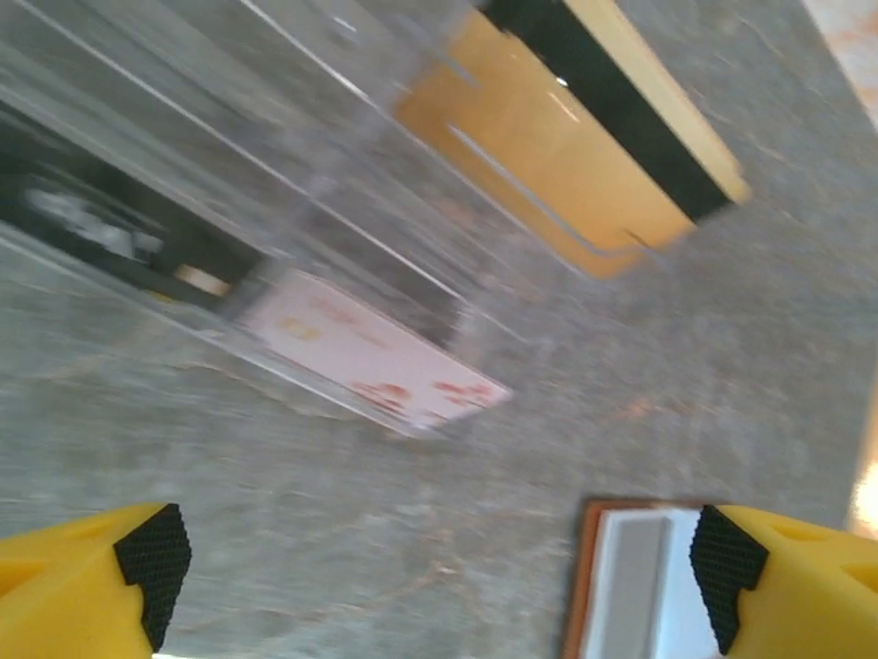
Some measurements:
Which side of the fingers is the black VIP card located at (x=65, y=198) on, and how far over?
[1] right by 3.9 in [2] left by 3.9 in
[2]

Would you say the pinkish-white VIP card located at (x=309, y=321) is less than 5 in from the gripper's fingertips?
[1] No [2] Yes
[2]

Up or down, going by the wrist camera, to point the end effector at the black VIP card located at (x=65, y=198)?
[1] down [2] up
[2]

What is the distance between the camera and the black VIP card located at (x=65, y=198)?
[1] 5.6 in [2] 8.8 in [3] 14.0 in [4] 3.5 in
[1]

